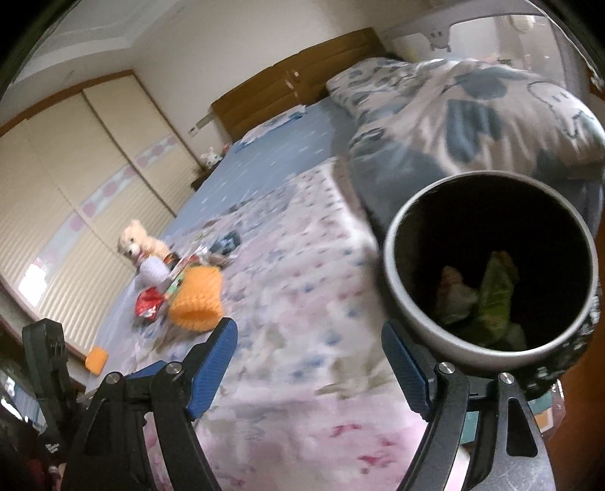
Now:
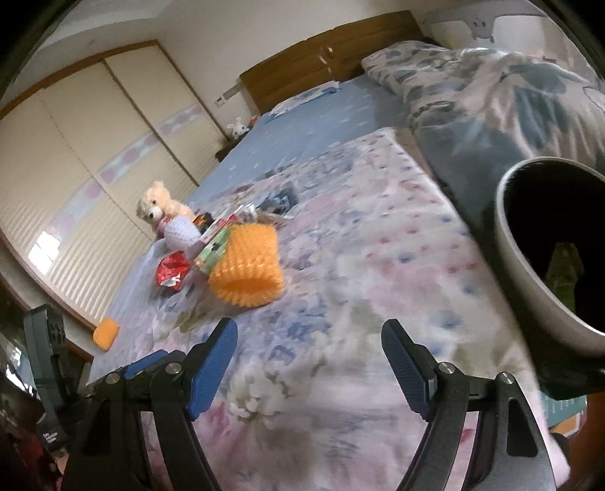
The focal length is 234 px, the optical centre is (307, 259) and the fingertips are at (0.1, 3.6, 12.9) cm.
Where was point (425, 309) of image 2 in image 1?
[317, 330]
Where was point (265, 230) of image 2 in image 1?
[209, 271]
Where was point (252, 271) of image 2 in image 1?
[197, 305]
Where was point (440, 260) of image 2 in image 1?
[334, 289]
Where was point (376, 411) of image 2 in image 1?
[276, 406]
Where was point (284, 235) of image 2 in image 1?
[230, 272]
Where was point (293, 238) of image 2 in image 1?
[234, 275]
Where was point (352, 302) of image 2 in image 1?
[268, 325]
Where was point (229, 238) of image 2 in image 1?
[185, 278]
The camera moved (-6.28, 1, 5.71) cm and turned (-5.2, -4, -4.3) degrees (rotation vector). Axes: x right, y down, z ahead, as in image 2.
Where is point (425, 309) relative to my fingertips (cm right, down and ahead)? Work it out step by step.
In image 1: (317, 330)
Lens distortion: too large to triangulate
Depth ≈ 14.1 cm
Right of the camera ≈ 8.0 cm
Down from the camera ≈ 3.4 cm
From the fingertips = (right, down, depth) − fingertips = (8.0, 3.4, 14.1) − (0.1, 3.6, 12.9) = (7.9, -0.2, 1.2) cm
If I closed now, would that point be between the fingertips? no
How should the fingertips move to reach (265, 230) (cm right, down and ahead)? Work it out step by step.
In image 1: (209, 271)
Lens distortion: too large to triangulate
Depth ≈ 23.0 cm
Right of the camera = (x − centre x) × depth ÷ focal length = (265 − 307) × 23.0 ÷ 234 = -4.1 cm
Down from the camera = (y − centre y) × depth ÷ focal length = (230 − 259) × 23.0 ÷ 234 = -2.9 cm
From the fingertips = (right, down, depth) − fingertips = (-4.1, -2.9, 23.0) − (0.1, 3.6, 12.9) = (-4.2, -6.5, 10.1) cm
If I closed now, would that point be between the fingertips? no
